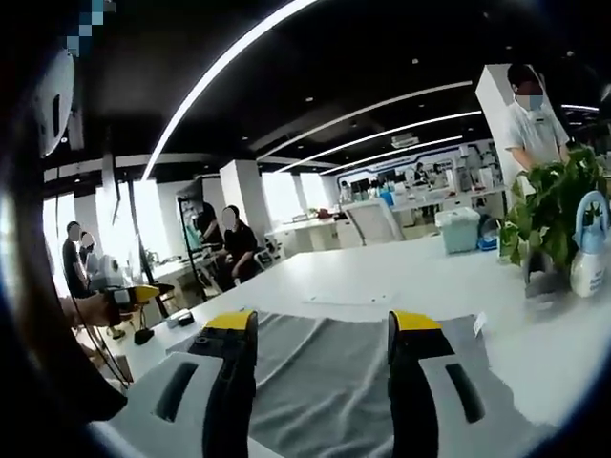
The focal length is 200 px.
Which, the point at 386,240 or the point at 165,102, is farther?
the point at 165,102

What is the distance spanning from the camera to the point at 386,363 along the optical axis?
266 mm

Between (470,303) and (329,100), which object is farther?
(329,100)

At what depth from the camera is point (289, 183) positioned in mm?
5889

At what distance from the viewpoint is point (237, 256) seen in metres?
2.273

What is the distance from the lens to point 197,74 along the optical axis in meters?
1.611

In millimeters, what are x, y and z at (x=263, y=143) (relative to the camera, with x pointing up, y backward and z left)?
(1727, -4160, 1183)

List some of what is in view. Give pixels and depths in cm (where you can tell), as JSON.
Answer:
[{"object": "spray bottle", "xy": [587, 248]}, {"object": "towel", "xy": [325, 382], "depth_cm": 25.5}]

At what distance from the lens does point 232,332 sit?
7.1 centimetres

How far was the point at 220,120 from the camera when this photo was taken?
2.825m

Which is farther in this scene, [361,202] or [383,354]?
[361,202]

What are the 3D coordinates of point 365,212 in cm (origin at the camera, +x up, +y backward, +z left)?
(5.7, -129.3, -31.3)

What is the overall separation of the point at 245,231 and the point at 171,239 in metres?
2.617

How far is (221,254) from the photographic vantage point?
224.4 cm

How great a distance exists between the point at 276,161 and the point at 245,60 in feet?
12.239

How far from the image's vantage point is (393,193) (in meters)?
3.175

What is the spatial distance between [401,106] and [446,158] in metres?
2.824

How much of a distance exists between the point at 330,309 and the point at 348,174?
232.52 inches
